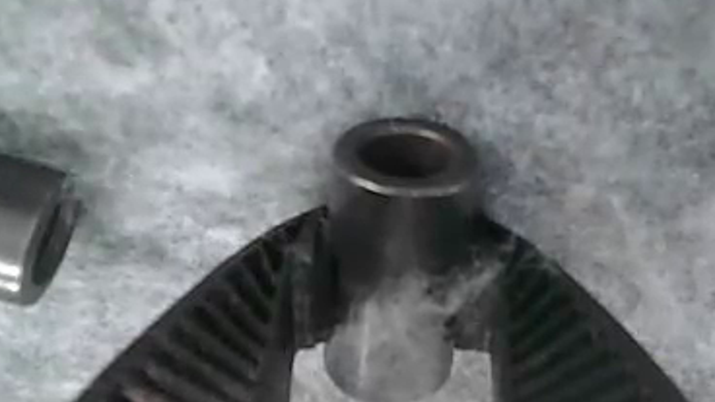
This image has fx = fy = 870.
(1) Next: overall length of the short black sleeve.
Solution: 37 millimeters
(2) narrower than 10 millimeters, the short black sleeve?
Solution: no
